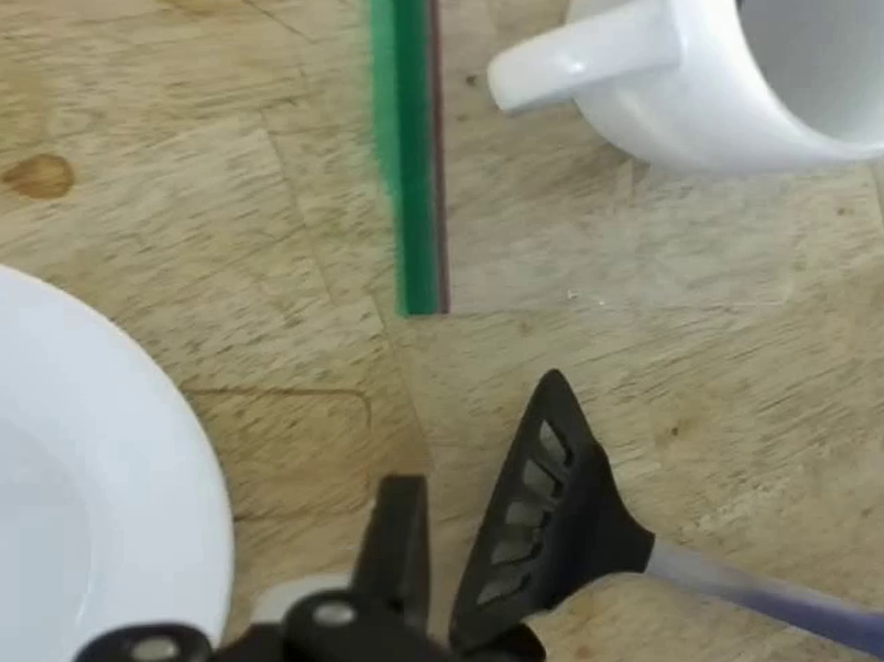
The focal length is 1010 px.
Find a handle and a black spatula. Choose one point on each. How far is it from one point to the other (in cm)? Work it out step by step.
Handle: pixel (609, 46), depth ≈ 25.9 cm
Black spatula: pixel (561, 533), depth ≈ 34.0 cm
Gap across the image ≈ 13.7 cm
Depth gap = 34.0 - 25.9 = 8.1 cm
Distance = √(gap across the image² + depth gap²) = √(13.7² + 8.1²) = 15.9 cm
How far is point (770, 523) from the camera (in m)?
0.410
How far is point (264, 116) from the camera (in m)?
0.299
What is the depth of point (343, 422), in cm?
31.9
